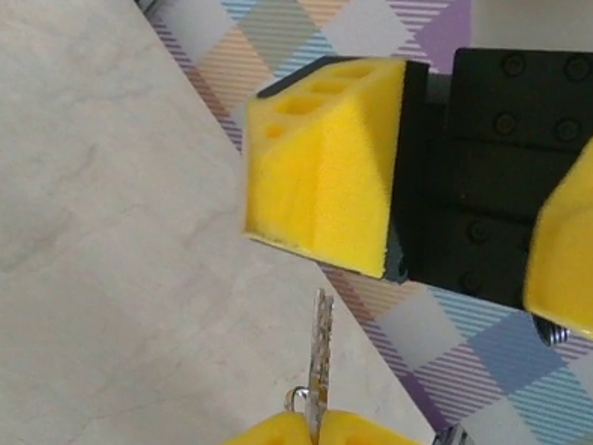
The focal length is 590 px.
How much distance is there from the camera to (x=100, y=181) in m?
0.53

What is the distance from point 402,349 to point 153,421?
0.45m

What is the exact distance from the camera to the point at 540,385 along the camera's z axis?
737 millimetres

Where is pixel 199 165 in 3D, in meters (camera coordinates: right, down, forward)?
(-0.109, -0.065, 0.679)

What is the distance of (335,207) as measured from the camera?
0.13 meters

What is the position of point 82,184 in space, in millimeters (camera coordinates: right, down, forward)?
(-185, -33, 516)

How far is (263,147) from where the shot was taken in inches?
4.40

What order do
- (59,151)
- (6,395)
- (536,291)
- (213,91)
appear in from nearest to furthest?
(536,291) → (6,395) → (59,151) → (213,91)

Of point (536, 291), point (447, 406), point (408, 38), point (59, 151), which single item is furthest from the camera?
point (447, 406)

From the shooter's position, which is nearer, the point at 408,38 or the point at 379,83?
the point at 379,83

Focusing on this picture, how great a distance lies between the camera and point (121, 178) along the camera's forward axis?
22.02 inches

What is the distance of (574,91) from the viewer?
0.466 feet

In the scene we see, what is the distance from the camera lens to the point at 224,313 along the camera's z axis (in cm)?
55.6

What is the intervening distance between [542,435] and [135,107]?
0.64 meters

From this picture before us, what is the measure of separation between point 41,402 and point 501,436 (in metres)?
0.61

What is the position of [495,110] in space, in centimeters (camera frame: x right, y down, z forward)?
(5.2, -2.9, 15.4)

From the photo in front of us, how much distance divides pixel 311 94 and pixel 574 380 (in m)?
0.71

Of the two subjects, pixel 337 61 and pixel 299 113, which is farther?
pixel 337 61

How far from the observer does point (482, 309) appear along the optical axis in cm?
74.9

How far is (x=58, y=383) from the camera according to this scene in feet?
1.27

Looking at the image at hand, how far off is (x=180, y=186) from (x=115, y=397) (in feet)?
0.87

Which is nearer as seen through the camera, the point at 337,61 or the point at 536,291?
the point at 536,291

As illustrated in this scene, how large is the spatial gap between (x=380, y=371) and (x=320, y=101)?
2.053ft
